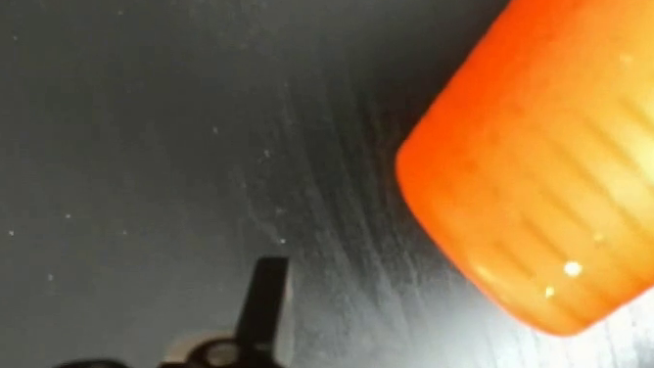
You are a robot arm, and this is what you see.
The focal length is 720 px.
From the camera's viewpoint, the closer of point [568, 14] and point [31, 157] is point [568, 14].
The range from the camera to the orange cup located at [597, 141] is 12.5 cm.
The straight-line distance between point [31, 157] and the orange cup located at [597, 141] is 14.5 cm.
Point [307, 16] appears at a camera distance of 18.8 cm.
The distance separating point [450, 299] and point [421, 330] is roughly 1.2 cm.
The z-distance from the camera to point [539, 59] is 13.0 cm.
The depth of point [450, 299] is 19.2 cm.
